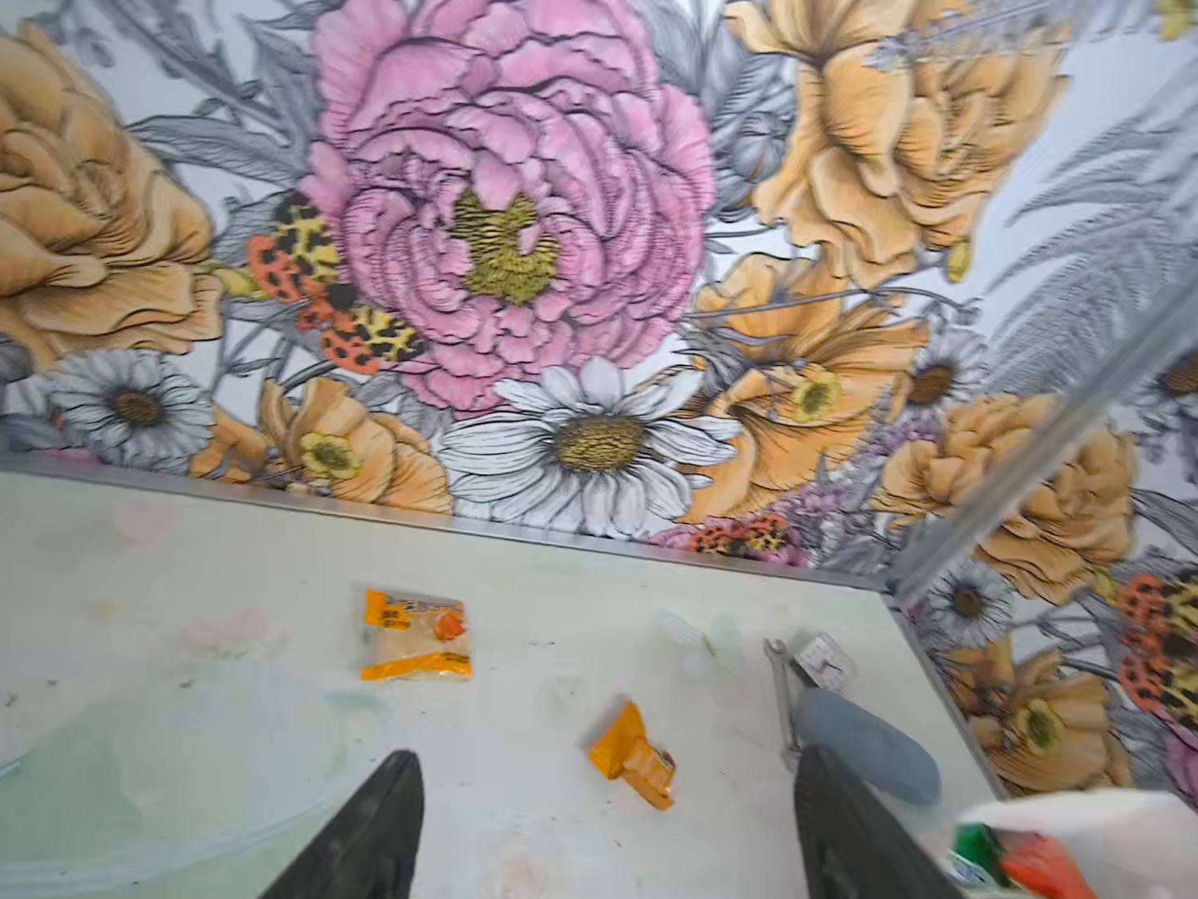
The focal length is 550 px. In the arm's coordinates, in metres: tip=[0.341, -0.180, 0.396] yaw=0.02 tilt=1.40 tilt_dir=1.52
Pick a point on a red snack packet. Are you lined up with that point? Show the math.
Red snack packet: pixel (1036, 859)
Spot straight below the gripper: below the image
Offset right in the image: about 0.327 m
Offset up in the image: about 0.076 m
Image right, in the arm's axes = (cos(yaw), sin(yaw)) = (cos(0.02), sin(0.02)) = (1.000, 0.020)
Image up, in the arm's axes = (-sin(yaw), cos(yaw)) = (-0.020, 1.000)
Move = offset right * image right + offset up * image up = 0.327 * (1.000, 0.020) + 0.076 * (-0.020, 1.000) = (0.325, 0.083) m
Goal = tip + move = (0.341, -0.180) + (0.325, 0.083) = (0.666, -0.097) m
Length of the move = sqrt(0.325^2 + 0.083^2) = 0.335 m
Lined up (within 0.02 m)? 0.335 >= 0.02, so no
